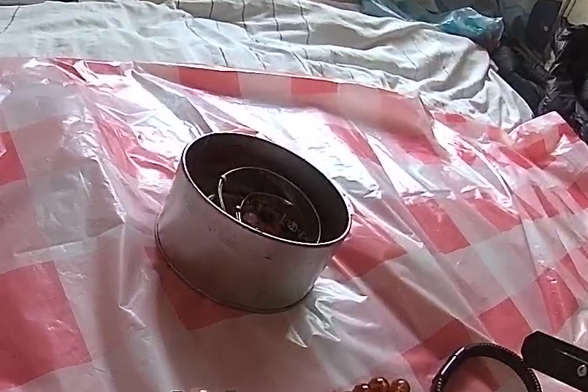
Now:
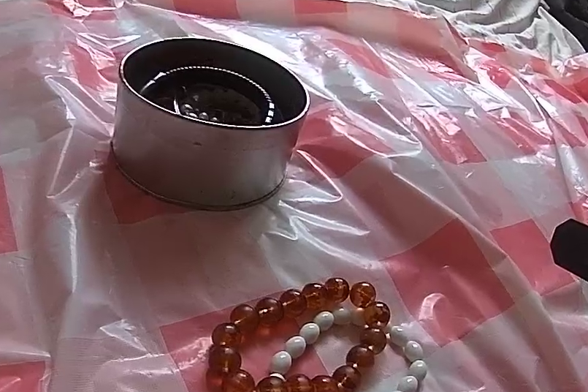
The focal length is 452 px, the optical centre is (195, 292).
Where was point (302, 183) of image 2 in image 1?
[332, 282]
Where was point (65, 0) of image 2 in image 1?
[75, 64]
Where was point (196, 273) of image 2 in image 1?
[264, 379]
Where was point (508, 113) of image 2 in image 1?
[480, 194]
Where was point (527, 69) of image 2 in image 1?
[484, 138]
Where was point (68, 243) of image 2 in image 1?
[146, 354]
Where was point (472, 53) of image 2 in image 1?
[438, 127]
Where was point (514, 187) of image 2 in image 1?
[493, 269]
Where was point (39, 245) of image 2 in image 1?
[117, 356]
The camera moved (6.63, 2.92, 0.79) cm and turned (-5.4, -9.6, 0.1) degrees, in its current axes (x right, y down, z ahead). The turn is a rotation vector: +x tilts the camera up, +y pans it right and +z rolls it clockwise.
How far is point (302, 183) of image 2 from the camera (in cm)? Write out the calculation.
Same point in image 1: (332, 282)
Lens distortion: small
Without the rotation = (332, 282) rotated by (5.4, 9.6, -0.1) degrees = (421, 237)
Parallax in x = 421 - 302 = 119 px
Pixels from centre = 421 - 195 = 226 px
Depth = (focal length · move right - pixels from centre · move ahead) / parallax = (452 · 6.63 - 226 · 0.79) / 119 = (2996.76 - 178.54) / 119 = 2818.22 / 119 = 23.7 cm
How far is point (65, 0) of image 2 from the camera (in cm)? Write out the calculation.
Same point in image 1: (75, 64)
Lens distortion: too large to triangulate
Depth by eye ≈ 31.5 cm
